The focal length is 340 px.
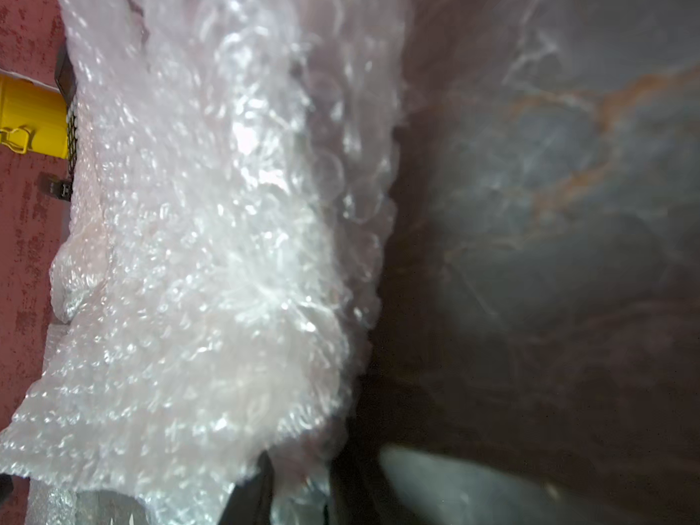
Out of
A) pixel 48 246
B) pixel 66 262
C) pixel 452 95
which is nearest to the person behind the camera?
pixel 452 95

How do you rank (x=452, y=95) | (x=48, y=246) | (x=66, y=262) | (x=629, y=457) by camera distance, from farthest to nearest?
(x=48, y=246) > (x=66, y=262) > (x=452, y=95) > (x=629, y=457)

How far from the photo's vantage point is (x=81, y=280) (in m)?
0.194

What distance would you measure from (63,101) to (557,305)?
2.086ft

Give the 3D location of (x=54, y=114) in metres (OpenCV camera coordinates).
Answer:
(-0.432, -0.202, 0.420)

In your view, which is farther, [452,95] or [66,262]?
[66,262]

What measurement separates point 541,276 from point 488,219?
15 mm

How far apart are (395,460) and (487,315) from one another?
0.137 feet

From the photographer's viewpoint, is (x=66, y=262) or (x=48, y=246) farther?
(x=48, y=246)

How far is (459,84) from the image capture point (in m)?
0.084

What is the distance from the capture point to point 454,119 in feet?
0.278

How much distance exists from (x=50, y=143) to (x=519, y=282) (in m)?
0.618

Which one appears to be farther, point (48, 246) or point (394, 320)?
point (48, 246)

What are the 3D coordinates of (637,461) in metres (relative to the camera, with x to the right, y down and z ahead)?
(0.045, 0.030, 0.063)

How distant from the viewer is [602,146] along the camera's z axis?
0.224 feet

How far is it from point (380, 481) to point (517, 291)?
57 millimetres

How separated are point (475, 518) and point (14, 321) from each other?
813mm

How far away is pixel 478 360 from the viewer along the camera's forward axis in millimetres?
79

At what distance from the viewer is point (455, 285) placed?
0.083 metres

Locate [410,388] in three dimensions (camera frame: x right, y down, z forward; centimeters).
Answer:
(1.4, 2.9, 8.8)

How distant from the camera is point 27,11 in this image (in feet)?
1.331

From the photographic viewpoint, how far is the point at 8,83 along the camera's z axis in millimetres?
385

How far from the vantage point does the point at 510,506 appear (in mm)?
73
